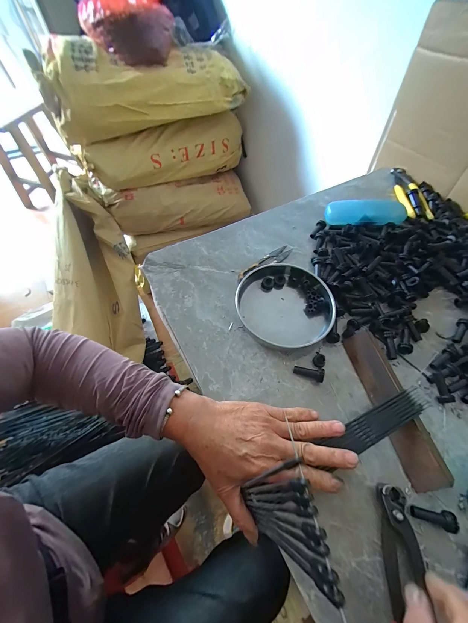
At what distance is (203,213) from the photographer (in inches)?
44.29

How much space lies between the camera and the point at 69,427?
0.881 m

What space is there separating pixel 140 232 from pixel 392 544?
119.9cm

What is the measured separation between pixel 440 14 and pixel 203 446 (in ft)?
2.563

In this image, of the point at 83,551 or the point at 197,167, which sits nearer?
the point at 83,551

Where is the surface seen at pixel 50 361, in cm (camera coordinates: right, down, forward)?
(-20.1, 5.5, 27.5)

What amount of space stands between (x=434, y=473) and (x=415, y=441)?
0.101ft

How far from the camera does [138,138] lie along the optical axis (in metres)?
0.894

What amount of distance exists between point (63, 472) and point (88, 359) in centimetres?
30.6

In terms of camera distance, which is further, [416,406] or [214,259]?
[214,259]

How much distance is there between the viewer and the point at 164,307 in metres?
0.393

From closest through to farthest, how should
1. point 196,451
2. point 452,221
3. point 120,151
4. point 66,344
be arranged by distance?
point 196,451
point 66,344
point 452,221
point 120,151

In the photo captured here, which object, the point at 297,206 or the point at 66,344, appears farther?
the point at 297,206

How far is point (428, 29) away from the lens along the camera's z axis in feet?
1.517

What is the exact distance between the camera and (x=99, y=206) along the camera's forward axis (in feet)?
3.294

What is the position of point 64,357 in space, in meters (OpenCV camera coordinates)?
(-0.189, 0.051, 0.280)

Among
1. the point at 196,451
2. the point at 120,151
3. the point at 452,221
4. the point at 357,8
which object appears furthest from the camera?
the point at 357,8

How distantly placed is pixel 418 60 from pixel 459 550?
2.491ft

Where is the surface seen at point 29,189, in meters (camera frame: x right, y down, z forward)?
(-1.432, -0.852, 1.764)

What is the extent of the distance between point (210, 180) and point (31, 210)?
1.677 m

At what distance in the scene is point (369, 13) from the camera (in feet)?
3.338

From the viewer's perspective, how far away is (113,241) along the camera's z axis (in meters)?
1.037

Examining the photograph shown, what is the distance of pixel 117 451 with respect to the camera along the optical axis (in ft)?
1.518
